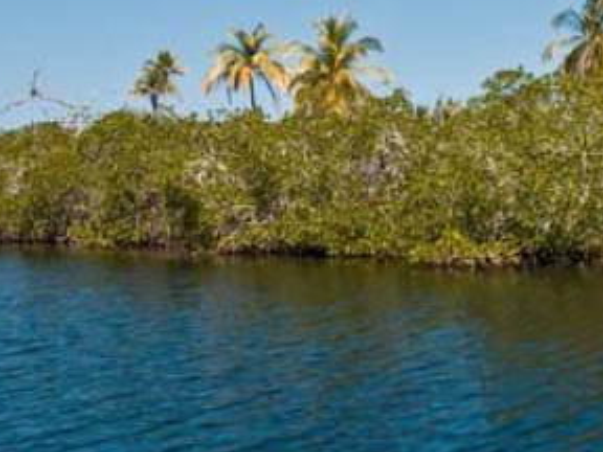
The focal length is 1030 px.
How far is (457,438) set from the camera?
53.9 feet

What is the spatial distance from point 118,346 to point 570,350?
36.0 ft

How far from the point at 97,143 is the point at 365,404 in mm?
49536

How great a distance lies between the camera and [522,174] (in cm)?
4397

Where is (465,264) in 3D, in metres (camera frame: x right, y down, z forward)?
(7.26, 1.74, 45.49)

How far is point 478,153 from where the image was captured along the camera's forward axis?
149 feet

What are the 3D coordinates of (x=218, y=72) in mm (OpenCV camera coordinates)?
(-5732, -11069, 75953)

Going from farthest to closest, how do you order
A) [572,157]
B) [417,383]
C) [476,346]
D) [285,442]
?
1. [572,157]
2. [476,346]
3. [417,383]
4. [285,442]

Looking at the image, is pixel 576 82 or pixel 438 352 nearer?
pixel 438 352

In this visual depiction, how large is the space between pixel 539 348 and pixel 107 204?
43.4 meters

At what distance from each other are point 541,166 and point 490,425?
28.4 meters

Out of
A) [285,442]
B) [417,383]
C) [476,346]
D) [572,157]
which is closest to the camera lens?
[285,442]

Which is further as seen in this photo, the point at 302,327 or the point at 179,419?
the point at 302,327

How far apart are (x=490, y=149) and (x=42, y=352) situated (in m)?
24.9

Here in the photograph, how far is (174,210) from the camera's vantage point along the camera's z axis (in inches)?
2373

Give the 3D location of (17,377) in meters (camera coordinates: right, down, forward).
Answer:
(-5.67, 3.07, 23.08)

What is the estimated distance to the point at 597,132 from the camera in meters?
44.1

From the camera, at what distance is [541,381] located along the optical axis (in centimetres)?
2016

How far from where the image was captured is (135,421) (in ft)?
61.4

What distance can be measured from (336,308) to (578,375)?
12.5 m

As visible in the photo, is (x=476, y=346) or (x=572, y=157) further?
(x=572, y=157)

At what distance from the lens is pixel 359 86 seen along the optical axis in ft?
227

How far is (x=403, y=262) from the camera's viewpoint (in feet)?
159
